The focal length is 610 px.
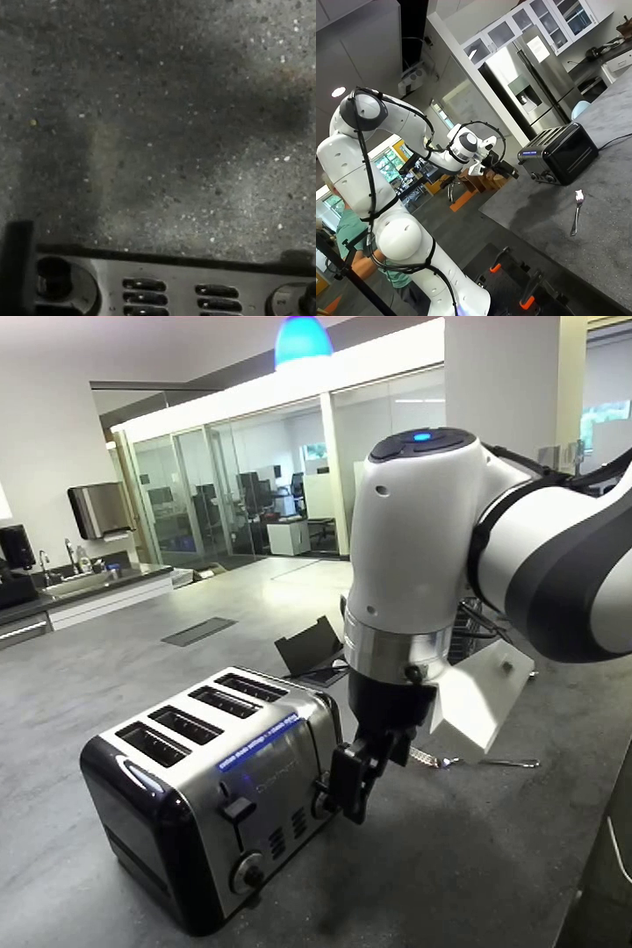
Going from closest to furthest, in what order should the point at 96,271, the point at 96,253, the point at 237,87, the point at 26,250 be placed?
the point at 26,250
the point at 237,87
the point at 96,271
the point at 96,253

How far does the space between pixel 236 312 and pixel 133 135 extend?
10.7cm

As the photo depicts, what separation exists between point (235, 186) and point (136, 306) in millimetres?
87

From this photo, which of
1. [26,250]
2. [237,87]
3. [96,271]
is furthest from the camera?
[96,271]

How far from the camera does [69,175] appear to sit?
0.335 meters

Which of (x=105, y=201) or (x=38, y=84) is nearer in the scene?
(x=38, y=84)

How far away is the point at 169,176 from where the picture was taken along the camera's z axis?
1.118 feet

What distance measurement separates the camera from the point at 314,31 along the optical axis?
0.301m

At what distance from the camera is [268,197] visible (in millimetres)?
354

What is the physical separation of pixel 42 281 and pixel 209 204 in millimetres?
107

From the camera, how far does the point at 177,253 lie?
36.9 cm

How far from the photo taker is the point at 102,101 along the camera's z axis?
311mm

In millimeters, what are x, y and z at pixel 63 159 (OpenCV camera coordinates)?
(-51, 1, 328)

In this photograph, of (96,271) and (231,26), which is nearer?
(231,26)

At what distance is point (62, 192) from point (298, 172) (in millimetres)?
130

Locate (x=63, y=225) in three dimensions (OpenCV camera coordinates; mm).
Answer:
(-55, 39, 352)

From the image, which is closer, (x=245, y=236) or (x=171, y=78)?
(x=171, y=78)

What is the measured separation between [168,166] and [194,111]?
0.036 metres

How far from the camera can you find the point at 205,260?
0.373 meters

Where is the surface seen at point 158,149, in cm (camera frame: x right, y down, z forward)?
(0.0, -0.5, 33.1)

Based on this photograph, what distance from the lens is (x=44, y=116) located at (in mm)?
313

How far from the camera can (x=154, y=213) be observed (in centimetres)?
35.3

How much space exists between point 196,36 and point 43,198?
0.402ft
